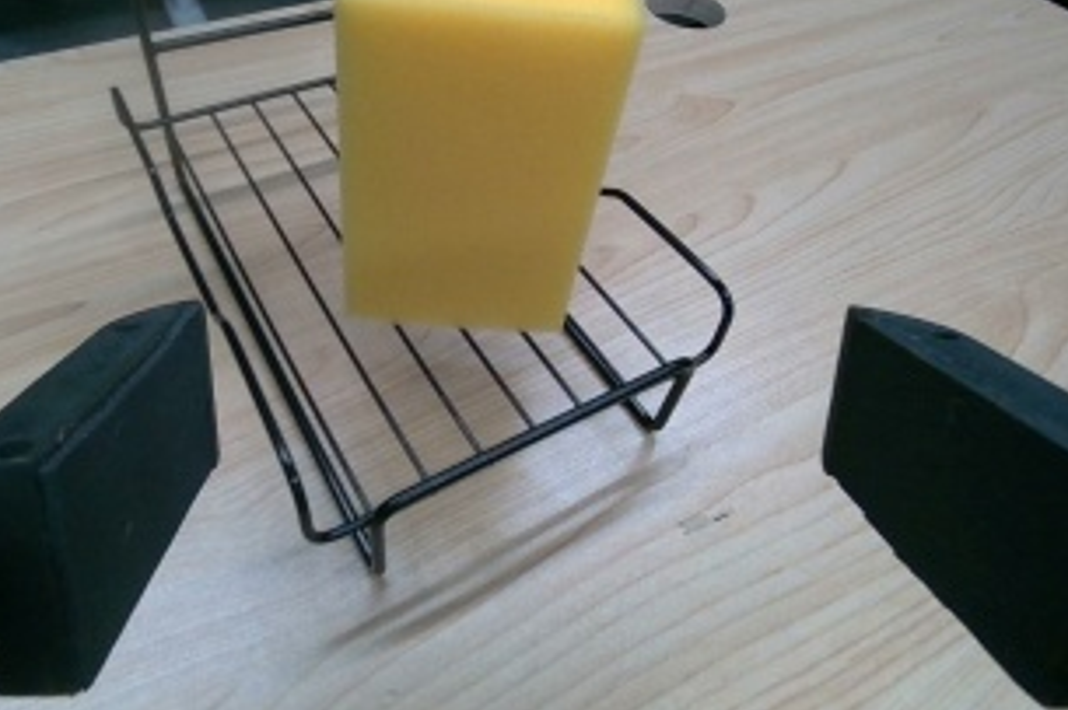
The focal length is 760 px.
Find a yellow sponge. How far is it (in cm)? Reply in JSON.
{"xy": [488, 29], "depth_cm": 16.6}
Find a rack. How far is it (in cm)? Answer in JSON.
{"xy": [411, 403], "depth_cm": 26.5}
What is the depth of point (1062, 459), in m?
0.07
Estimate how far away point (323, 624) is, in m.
0.21
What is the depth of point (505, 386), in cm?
27.1
